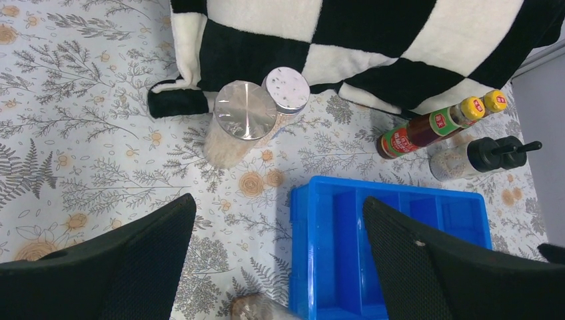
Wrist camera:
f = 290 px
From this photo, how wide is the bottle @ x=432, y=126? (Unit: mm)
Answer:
It's about 47 mm across.
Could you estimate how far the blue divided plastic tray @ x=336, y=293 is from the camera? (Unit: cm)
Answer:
It's roughly 45.0 cm from the lens.
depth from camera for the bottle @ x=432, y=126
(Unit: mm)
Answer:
Close to 441 mm.
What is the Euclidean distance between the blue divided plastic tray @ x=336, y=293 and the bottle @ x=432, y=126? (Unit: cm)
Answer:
Just about 30.1 cm.
